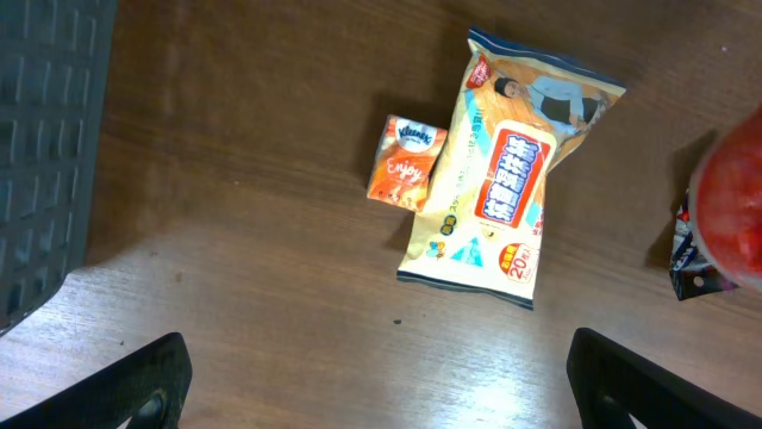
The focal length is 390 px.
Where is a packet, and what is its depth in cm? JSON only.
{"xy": [536, 100], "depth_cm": 32.6}
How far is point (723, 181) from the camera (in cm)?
33.5
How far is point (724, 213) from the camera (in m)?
0.33
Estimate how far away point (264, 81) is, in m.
0.34
